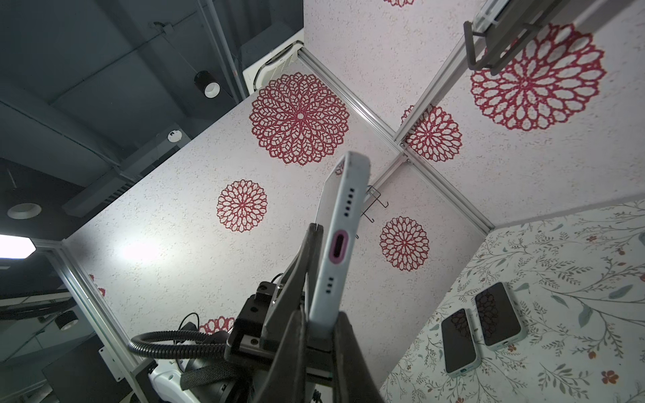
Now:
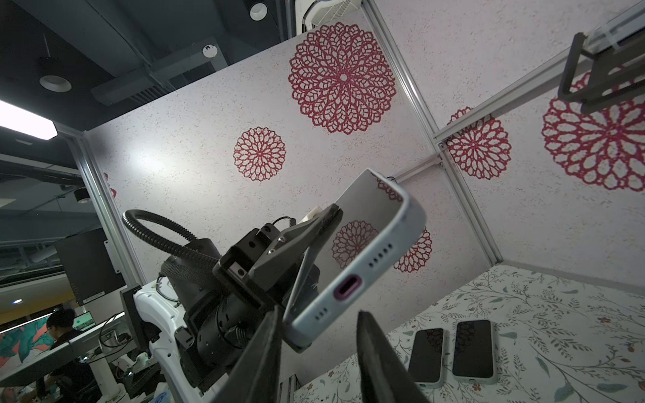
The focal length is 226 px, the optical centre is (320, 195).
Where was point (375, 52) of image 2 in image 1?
[321, 88]
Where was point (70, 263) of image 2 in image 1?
[62, 386]
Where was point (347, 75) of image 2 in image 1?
[303, 113]
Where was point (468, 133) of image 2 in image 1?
[420, 126]
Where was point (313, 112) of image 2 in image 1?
[282, 153]
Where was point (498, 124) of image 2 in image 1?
[440, 110]
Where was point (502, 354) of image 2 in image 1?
[523, 306]
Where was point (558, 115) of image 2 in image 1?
[481, 85]
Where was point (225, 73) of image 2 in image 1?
[193, 144]
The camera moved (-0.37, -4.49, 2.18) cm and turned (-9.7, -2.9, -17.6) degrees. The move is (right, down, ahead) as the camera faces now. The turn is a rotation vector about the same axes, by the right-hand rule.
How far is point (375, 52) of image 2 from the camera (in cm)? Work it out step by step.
Same point in image 1: (321, 88)
Lens distortion: small, but non-square pixels can throw off triangulation
Estimated depth ≈ 81.2 cm
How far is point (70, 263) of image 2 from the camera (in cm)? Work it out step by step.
Same point in image 1: (62, 386)
Lens distortion: small, but non-square pixels can throw off triangulation
Estimated depth ≈ 70.3 cm
